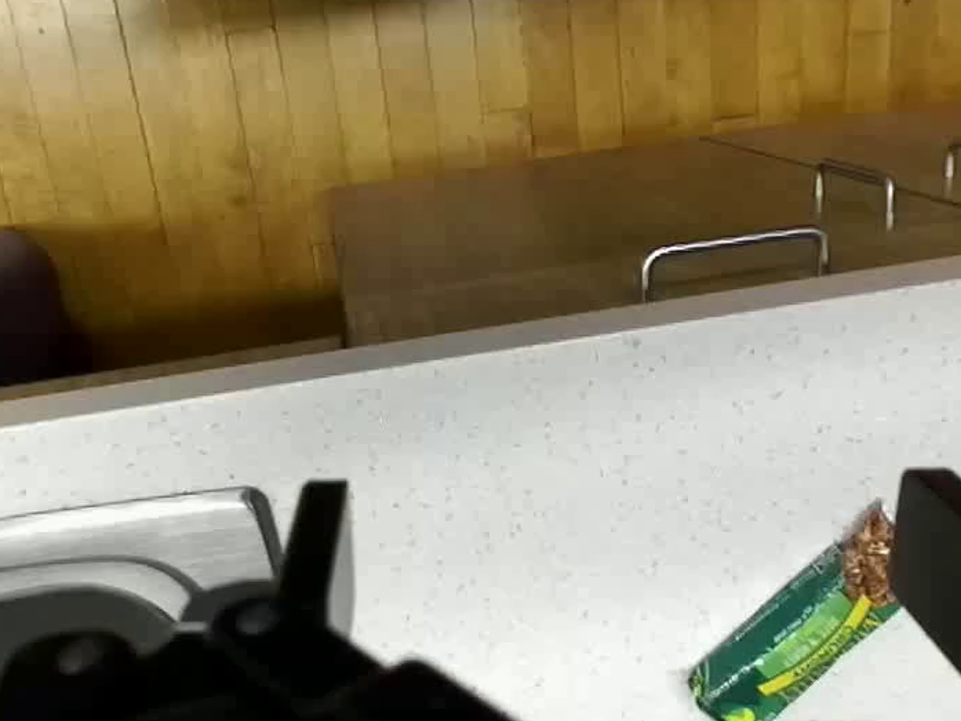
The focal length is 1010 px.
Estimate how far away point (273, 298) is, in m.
1.286
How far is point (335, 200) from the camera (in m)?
1.133
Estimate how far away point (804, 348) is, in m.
0.443
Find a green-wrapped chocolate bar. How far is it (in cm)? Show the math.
Pixel: (830, 605)
Edge pixels: (778, 593), (837, 657)
Size in the image = sqrt((837 - 778)^2 + (657 - 593)^2) = 87 px
Actual size ≈ 3.9 cm
Depth = focal length * actual size / size in the image = 1010 * 3.9 / 87 = 45.3 cm
